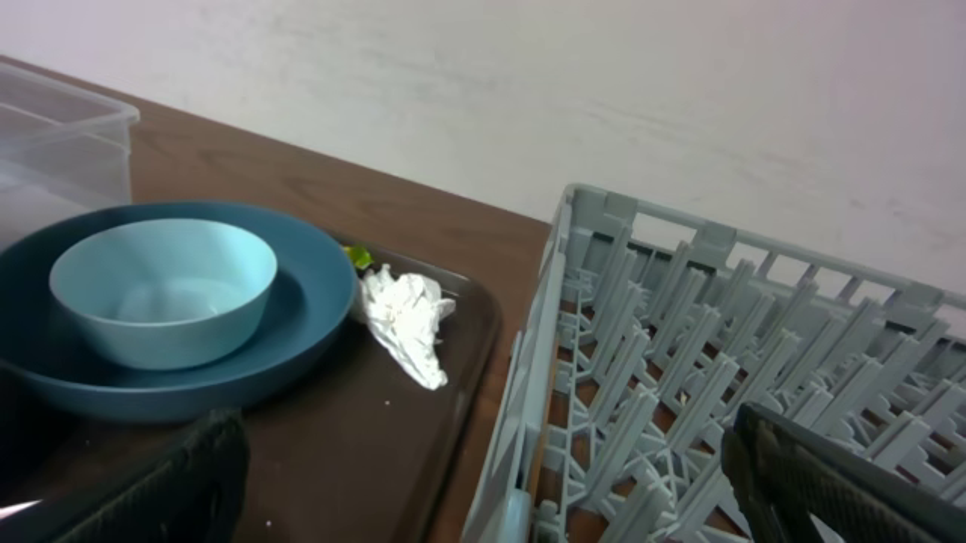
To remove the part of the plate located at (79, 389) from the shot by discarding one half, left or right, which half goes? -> Left
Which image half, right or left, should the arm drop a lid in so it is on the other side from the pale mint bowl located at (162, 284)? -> Right
